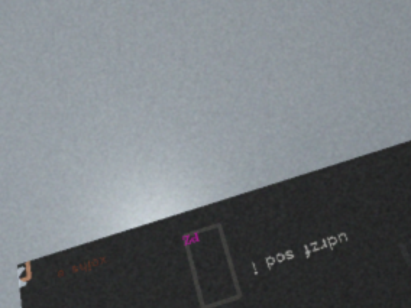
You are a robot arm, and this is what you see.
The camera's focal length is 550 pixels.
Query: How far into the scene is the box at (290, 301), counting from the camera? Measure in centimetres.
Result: About 16 centimetres.
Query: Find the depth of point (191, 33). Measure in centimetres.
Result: Point (191, 33) sits about 28 centimetres away.
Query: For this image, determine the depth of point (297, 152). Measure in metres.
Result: Roughly 0.23 metres from the viewpoint.
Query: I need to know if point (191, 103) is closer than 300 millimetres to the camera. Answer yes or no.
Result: Yes.
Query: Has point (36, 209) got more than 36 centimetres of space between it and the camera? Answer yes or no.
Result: No.
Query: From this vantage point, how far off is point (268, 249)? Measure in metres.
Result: Roughly 0.17 metres.
